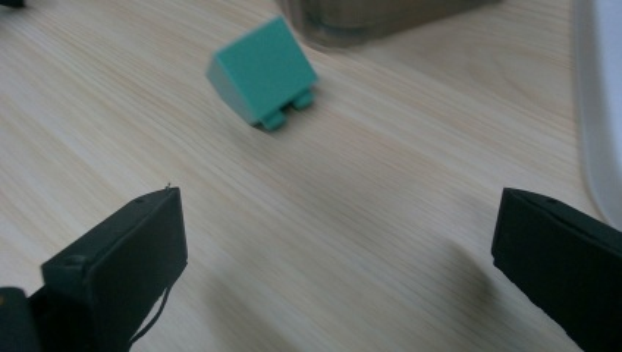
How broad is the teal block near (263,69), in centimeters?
3.9 centimeters.
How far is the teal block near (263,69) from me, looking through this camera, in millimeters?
123 millimeters.
